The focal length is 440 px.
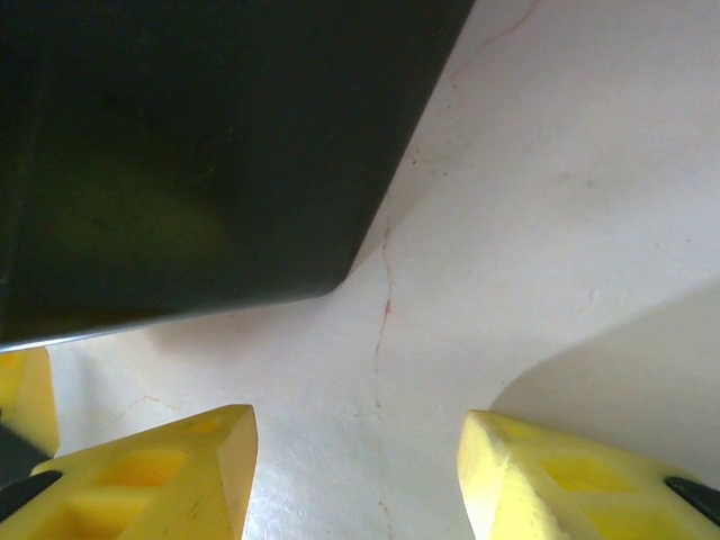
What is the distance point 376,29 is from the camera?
72 millimetres

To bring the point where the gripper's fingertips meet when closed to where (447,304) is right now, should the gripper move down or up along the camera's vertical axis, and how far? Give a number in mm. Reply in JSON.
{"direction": "up", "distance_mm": 27}

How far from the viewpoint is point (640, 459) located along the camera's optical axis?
0.070 m

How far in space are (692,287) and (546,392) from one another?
0.030 m

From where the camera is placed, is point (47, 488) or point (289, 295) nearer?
point (47, 488)

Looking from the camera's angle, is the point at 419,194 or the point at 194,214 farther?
the point at 419,194

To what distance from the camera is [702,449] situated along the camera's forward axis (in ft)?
0.234

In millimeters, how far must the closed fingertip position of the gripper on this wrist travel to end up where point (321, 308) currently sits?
31

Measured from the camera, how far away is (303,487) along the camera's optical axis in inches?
4.62

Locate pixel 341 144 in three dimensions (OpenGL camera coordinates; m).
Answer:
(-0.003, 0.022, -0.080)

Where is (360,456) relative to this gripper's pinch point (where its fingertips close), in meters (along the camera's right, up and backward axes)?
(-0.001, -0.012, -0.013)

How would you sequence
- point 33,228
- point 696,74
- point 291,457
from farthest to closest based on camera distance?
point 291,457 > point 696,74 > point 33,228

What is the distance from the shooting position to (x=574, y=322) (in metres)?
0.080

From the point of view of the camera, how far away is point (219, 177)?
6.4 centimetres

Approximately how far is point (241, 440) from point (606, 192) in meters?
0.081

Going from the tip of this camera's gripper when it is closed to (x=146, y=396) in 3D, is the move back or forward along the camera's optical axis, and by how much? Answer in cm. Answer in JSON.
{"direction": "forward", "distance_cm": 6.0}

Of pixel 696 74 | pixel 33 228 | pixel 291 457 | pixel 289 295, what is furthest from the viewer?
pixel 291 457

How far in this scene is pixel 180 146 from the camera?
5.7 centimetres

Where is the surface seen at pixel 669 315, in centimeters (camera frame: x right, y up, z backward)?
(5.2, -0.8, -7.3)

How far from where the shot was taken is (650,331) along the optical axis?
0.244 feet

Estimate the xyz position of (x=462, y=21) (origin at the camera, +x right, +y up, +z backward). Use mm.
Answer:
(21, 49, -87)

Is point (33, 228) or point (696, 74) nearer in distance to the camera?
point (33, 228)

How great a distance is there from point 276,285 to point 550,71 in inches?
2.57

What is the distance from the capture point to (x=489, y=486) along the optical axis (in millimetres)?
80

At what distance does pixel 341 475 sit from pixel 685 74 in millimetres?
108

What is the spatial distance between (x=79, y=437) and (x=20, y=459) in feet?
0.165
